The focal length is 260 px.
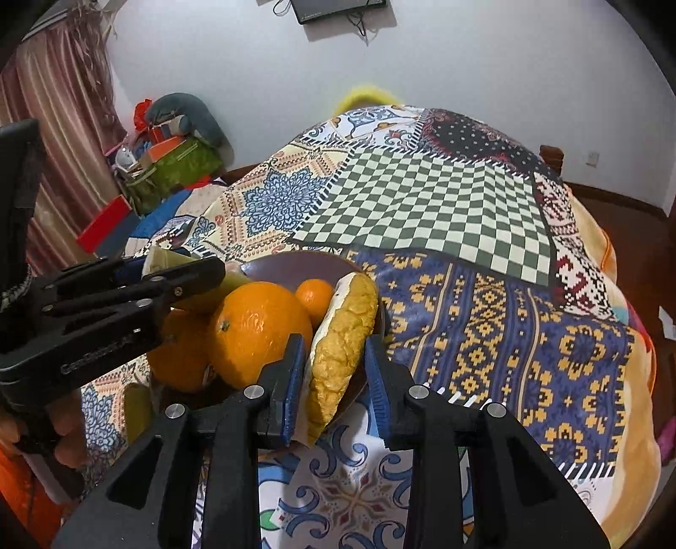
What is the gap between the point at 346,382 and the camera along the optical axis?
108mm

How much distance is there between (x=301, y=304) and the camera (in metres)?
0.149

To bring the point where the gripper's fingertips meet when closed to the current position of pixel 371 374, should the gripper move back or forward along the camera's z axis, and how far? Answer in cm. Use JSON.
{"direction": "back", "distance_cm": 3.3}

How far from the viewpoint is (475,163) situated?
0.284 metres

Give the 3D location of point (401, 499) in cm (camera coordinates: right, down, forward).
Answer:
(3.4, 10.6, 9.0)

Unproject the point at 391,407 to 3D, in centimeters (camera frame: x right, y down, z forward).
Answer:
(1.8, 3.9, 7.1)

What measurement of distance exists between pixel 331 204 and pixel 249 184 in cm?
14.3

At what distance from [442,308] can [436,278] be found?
0.030 m

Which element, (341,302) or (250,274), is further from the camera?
(250,274)

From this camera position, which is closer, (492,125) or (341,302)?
(341,302)

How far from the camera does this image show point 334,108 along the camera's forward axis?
1.093 m

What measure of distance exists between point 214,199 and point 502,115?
4.236 feet

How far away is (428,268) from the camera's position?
7.68 inches

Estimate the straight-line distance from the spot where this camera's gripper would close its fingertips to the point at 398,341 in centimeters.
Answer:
5.1

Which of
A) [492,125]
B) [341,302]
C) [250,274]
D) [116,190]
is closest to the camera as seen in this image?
[341,302]

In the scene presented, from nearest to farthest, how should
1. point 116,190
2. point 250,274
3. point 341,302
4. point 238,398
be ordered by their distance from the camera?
point 238,398, point 341,302, point 250,274, point 116,190

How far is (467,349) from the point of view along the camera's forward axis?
13.7cm

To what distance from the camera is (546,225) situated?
19.5 centimetres

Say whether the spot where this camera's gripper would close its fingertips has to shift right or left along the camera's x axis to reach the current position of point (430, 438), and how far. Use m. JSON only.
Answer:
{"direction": "right", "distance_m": 0.025}

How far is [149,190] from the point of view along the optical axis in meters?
1.236

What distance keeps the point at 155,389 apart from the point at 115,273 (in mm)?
96

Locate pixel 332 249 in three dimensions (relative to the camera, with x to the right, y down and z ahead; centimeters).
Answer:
(0.2, -2.9, 24.9)

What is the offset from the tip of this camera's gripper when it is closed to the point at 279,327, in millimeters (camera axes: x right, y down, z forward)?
(-27, -13, 1)

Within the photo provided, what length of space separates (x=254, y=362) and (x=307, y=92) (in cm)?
134.4

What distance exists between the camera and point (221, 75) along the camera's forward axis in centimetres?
101.7

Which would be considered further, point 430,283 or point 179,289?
point 430,283

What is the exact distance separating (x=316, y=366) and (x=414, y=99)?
1268 millimetres
